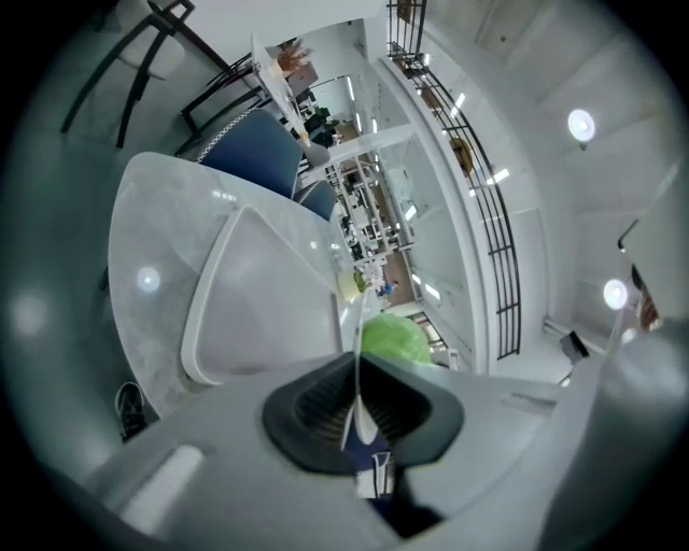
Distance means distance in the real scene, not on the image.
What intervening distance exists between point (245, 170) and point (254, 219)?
0.20 m

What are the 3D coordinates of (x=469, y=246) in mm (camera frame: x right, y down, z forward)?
(2120, -477, 2496)

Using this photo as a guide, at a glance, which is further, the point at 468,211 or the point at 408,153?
the point at 408,153

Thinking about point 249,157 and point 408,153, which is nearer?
point 249,157

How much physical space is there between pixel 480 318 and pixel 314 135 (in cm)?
493.6

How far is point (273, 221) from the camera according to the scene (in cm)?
36.1

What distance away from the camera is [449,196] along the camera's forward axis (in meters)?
2.41

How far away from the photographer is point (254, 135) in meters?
0.28

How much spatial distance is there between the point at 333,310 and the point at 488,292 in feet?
10.85

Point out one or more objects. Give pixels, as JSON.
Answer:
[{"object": "vegetable", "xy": [394, 340]}]

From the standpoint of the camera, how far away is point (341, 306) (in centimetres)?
66.3

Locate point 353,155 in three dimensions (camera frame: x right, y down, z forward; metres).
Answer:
(0.051, -2.200, 2.621)

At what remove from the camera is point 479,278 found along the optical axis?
2.55m

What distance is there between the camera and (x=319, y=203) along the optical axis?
2.653 ft

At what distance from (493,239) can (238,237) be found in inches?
151.82

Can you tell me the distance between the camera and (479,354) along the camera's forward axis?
276.1cm

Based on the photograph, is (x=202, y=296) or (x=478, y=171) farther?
(x=478, y=171)

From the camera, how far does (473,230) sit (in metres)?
2.37
